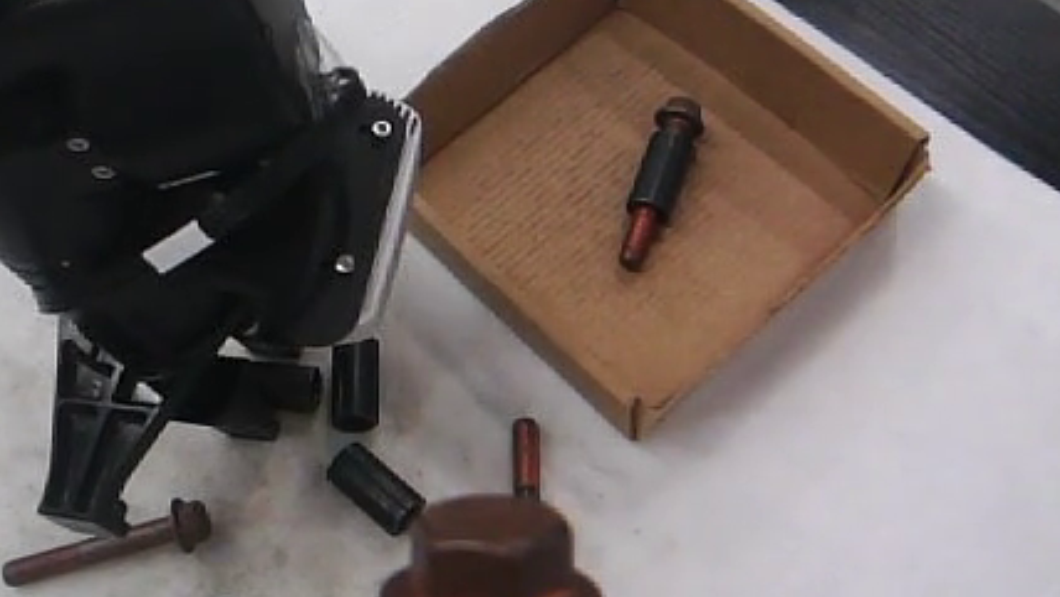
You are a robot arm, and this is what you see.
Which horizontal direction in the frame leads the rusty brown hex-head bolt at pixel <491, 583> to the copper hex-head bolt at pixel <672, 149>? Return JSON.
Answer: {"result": "right"}
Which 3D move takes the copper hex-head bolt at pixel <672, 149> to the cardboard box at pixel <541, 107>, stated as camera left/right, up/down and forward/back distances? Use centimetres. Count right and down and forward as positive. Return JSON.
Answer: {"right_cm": -5.1, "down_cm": -2.3, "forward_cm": 3.0}
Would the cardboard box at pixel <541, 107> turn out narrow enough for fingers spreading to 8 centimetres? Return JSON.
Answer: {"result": false}
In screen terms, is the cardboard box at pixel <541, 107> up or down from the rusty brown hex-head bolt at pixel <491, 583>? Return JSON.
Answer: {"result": "up"}
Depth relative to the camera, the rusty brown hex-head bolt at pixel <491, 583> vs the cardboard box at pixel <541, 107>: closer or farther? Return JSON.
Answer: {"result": "closer"}
